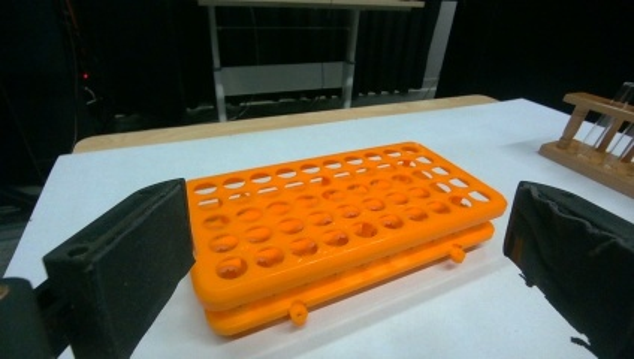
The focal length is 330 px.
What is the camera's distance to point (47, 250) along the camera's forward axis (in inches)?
10.01

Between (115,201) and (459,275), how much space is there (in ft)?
1.04

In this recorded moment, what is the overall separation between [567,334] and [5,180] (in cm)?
157.3

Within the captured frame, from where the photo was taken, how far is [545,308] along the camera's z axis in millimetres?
233

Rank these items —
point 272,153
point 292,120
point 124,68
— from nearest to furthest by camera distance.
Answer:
point 272,153 < point 292,120 < point 124,68

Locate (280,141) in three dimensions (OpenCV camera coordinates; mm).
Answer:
(-50, -53, 443)

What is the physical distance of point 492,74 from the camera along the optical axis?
130.4 cm

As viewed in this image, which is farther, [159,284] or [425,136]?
[425,136]

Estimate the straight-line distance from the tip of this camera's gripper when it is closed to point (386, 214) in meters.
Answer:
0.13

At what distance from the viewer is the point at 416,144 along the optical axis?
1.129 feet

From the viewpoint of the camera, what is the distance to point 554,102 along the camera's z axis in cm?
108.8

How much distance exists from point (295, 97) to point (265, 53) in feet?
1.51

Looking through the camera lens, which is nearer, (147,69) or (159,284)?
(159,284)

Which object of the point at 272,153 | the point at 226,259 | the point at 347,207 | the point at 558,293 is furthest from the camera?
the point at 272,153

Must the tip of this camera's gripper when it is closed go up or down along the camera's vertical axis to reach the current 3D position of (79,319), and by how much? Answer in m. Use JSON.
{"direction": "down", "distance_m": 0.018}

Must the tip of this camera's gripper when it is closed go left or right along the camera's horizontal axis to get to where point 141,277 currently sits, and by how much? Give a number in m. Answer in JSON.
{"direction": "left", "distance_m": 0.047}

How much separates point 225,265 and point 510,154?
419mm

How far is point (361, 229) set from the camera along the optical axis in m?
0.23

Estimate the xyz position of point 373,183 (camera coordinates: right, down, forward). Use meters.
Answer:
(0.048, 0.003, 0.282)

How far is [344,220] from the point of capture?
0.762 ft

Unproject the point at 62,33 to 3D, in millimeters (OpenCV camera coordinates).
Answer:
(-857, -492, 1081)

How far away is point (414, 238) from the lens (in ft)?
0.75

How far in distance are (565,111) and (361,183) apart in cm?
113.0

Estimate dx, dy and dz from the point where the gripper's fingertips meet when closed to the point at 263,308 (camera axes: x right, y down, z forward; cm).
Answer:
(-4.2, 7.0, 8.3)

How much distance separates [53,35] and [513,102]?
4.547ft

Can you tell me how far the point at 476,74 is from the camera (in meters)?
1.39

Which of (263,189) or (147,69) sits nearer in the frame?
(263,189)
